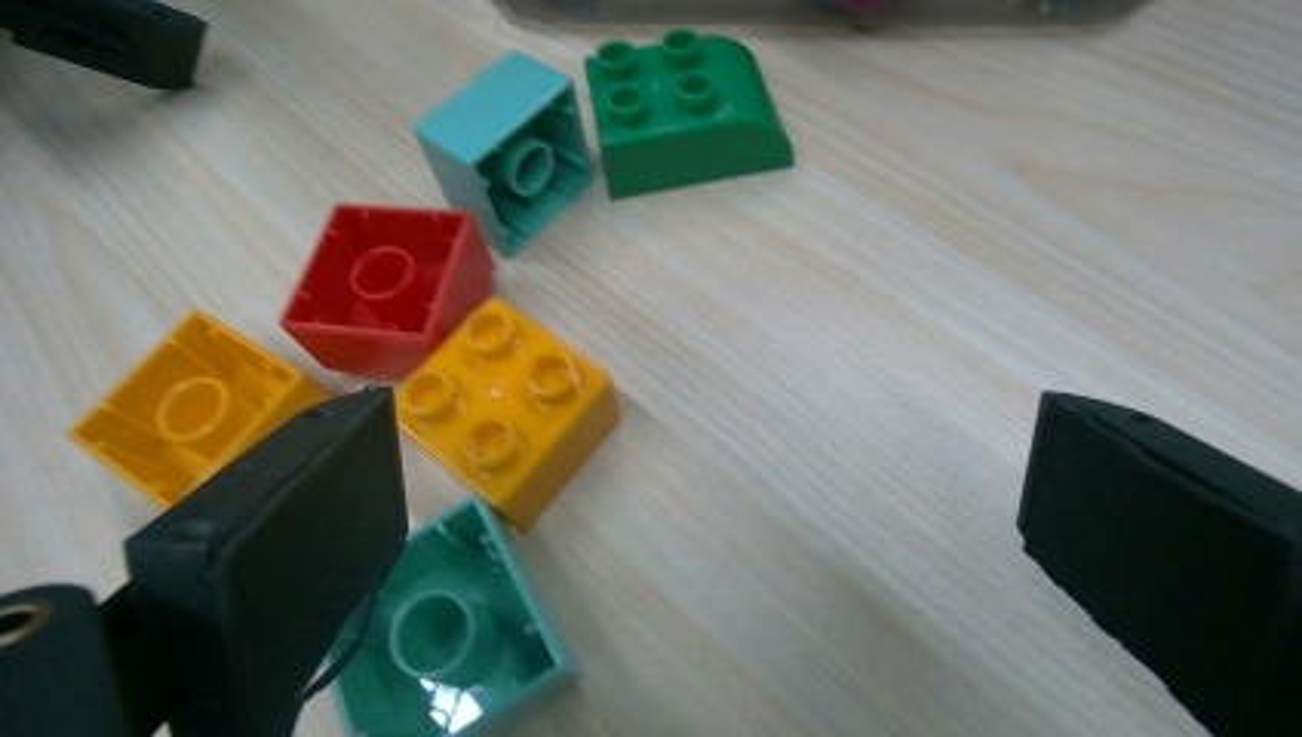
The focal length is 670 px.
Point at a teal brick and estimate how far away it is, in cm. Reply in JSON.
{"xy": [505, 145], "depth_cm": 14.9}
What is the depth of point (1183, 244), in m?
0.152
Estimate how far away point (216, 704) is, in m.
0.056
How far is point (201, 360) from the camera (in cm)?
13.5
